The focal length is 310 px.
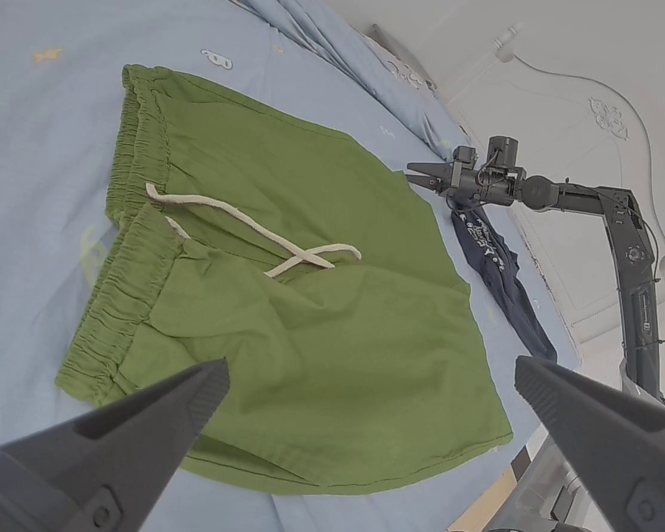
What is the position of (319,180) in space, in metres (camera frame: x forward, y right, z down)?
(0.388, -0.018, -0.109)

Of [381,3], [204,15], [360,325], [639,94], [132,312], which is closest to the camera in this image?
[132,312]

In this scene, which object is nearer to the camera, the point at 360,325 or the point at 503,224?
the point at 360,325

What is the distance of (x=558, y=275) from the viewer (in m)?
0.99

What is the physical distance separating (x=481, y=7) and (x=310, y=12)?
146.4cm

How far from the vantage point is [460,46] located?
1.39 meters

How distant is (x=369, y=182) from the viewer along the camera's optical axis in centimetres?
47.7

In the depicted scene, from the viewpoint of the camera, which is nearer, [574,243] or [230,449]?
[230,449]

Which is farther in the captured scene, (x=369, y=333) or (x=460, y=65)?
(x=460, y=65)

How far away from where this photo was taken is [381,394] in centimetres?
28.1

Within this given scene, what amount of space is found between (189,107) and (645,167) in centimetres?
133.5

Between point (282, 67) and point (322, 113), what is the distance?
0.12 meters

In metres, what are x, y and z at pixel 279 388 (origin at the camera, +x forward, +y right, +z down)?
(0.216, -0.038, 0.087)

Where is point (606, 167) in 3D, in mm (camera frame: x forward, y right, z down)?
(835, 1008, -324)

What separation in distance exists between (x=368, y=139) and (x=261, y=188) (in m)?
0.34

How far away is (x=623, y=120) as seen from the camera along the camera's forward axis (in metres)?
0.76

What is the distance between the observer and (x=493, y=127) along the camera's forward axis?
47.75 inches

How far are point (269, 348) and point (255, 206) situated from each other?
0.443ft

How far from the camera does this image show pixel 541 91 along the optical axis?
1.02 meters

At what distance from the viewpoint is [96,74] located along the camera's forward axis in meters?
0.24

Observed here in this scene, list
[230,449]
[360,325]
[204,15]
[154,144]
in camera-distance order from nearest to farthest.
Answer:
[230,449]
[154,144]
[360,325]
[204,15]

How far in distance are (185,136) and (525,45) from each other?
1.62 meters

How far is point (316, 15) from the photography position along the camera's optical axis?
22.68 inches
